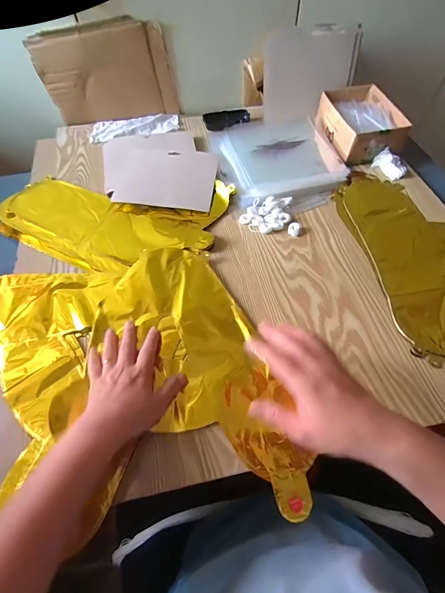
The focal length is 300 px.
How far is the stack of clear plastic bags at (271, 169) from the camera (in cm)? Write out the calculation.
Edge pixels: (218, 171), (334, 150)
True size: about 25.2 cm
Size in the image = sqrt((334 - 218)^2 + (171 - 150)^2) = 118 px
Depth = focal length * true size / size in the image = 300 * 25.2 / 118 = 64.1 cm
